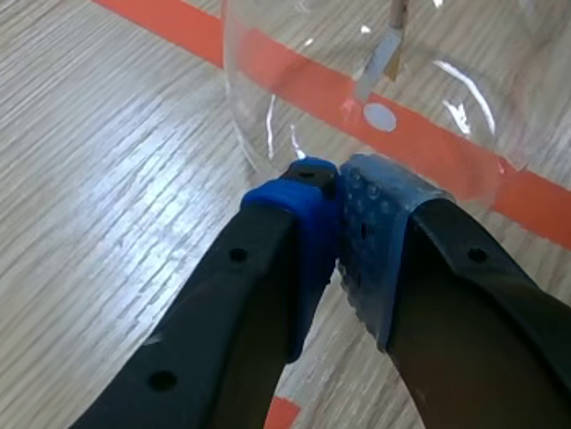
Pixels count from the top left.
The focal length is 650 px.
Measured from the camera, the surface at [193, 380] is 7.9 cm away.
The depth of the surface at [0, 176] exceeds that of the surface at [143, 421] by 12.8 cm.
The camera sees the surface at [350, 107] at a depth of 21.0 cm.
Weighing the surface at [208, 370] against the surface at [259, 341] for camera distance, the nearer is the surface at [208, 370].
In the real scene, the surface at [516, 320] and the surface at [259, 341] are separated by 3.8 cm, point to point.
